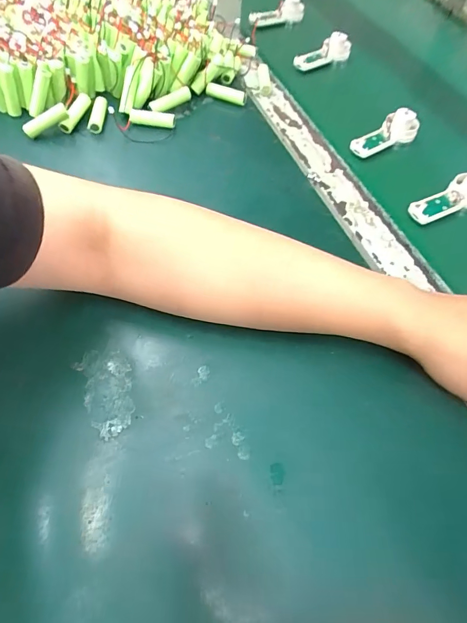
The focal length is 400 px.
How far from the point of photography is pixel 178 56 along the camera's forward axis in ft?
1.548

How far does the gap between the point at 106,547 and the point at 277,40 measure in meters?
0.752

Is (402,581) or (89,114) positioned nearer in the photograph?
(402,581)

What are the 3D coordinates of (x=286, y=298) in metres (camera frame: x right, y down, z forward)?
(0.039, -0.009, 0.290)

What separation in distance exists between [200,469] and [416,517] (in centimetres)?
14.0

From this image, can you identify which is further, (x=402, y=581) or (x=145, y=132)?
(x=145, y=132)

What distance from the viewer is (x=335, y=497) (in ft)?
0.836

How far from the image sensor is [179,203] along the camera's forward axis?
29.8 cm

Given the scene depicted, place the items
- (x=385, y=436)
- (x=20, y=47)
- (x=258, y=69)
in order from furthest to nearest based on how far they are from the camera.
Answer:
(x=258, y=69) > (x=20, y=47) > (x=385, y=436)

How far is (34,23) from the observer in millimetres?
463

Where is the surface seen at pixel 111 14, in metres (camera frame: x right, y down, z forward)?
(-0.146, -0.356, 0.477)

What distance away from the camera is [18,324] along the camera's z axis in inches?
11.67

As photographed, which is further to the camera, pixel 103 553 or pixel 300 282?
pixel 300 282

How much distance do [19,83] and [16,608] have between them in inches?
18.78

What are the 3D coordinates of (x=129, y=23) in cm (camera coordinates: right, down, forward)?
(-12.2, -33.7, 46.8)

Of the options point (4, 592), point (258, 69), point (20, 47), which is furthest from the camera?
point (258, 69)

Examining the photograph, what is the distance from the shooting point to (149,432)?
0.270 metres

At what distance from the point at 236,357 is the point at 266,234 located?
95 millimetres

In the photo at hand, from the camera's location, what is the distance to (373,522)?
0.246 meters

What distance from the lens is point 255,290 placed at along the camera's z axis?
291mm

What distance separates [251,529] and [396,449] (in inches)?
4.36

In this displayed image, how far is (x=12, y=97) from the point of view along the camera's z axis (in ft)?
1.461

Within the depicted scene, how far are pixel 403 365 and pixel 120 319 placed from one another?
0.215 metres
